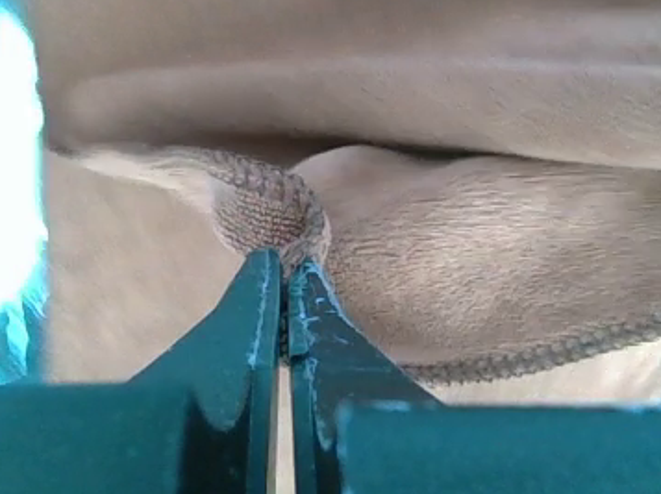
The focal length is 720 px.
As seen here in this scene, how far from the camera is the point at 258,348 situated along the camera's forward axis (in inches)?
3.73

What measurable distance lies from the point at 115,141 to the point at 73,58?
0.036 meters

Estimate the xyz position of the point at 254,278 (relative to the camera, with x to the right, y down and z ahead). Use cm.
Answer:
(-1.3, 0.5, 12.6)

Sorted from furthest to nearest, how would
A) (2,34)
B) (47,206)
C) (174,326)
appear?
(174,326), (47,206), (2,34)

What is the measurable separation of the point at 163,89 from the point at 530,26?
0.480 feet

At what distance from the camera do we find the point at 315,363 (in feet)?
0.296

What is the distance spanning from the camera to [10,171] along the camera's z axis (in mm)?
281

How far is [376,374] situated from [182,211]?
223 millimetres

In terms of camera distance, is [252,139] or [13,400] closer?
[13,400]

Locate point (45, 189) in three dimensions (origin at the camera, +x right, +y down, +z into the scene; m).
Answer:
(-0.116, -0.023, 0.286)

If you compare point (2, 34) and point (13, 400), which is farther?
point (2, 34)

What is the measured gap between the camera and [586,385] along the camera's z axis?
35.7 cm

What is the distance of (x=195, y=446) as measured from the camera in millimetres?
43

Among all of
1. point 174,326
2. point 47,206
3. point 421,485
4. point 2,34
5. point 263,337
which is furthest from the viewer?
point 174,326

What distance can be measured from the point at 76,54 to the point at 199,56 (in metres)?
0.047

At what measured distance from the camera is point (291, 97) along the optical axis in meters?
0.262

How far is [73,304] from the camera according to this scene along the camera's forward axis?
1.004 ft

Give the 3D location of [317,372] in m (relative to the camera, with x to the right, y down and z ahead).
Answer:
(-0.002, 0.015, 0.087)

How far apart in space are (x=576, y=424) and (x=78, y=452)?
23 millimetres

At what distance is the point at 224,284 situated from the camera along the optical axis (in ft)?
1.024

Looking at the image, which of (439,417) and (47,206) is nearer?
(439,417)

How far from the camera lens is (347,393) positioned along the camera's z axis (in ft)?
0.265

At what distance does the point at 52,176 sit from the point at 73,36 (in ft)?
0.188
